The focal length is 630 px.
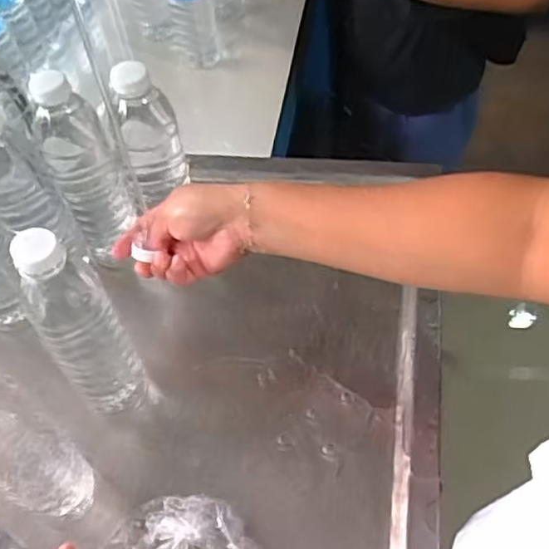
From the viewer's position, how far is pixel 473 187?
1.471 ft

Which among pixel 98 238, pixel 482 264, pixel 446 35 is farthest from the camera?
pixel 446 35

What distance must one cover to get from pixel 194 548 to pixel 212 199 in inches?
11.07

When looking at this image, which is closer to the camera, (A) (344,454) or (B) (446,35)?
(A) (344,454)

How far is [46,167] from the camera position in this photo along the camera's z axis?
0.603 meters

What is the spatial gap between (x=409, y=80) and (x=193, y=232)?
0.596m

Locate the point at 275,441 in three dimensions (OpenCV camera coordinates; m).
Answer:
(0.001, 0.151, 0.555)

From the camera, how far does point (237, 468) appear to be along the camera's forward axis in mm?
545

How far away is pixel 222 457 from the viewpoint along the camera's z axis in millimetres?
552

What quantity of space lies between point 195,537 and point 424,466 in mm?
201

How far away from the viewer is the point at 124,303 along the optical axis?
0.704 metres

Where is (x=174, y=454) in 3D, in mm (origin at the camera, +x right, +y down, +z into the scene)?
(-91, 164, 557)

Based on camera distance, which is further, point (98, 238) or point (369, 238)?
point (98, 238)

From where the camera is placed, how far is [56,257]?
433 millimetres

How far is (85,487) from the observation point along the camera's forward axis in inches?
20.55

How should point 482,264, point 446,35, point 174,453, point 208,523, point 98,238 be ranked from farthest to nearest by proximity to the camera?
point 446,35
point 98,238
point 174,453
point 208,523
point 482,264

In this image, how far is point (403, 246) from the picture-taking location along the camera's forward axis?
1.548 ft

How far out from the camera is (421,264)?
18.54 inches

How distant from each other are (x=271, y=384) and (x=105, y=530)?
19.6 centimetres

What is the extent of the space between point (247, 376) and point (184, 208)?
173mm

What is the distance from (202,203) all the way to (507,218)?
0.760 ft

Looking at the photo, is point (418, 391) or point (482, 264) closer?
point (482, 264)

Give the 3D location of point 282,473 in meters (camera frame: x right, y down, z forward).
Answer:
(0.007, 0.176, 0.539)
